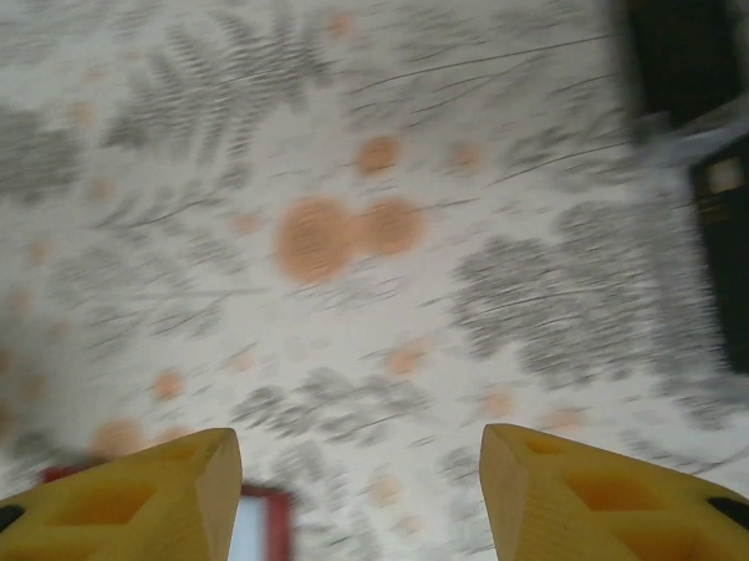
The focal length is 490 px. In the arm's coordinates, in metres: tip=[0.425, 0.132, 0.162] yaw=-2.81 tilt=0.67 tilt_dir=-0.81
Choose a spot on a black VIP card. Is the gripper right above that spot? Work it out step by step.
Black VIP card: at (719, 177)
Spot straight below the gripper: (455, 384)
Offset right in the picture ~ 0.111 m
Offset up in the picture ~ 0.081 m
Picture right, in the arm's axes = (cos(yaw), sin(yaw)) = (cos(-2.81), sin(-2.81)) = (-0.946, -0.326)
Picture up, in the arm's axes = (-sin(yaw), cos(yaw)) = (0.326, -0.946)
Move = offset right * picture right + offset up * picture up = 0.111 * (-0.946, -0.326) + 0.081 * (0.326, -0.946) = (-0.079, -0.113) m
New position = tip + move = (0.425, 0.132) + (-0.079, -0.113) = (0.346, 0.019) m
Distance to move = sqrt((-0.079)**2 + (-0.113)**2) = 0.138 m
Lined up (within 0.02 m)? 0.138 >= 0.02, so no
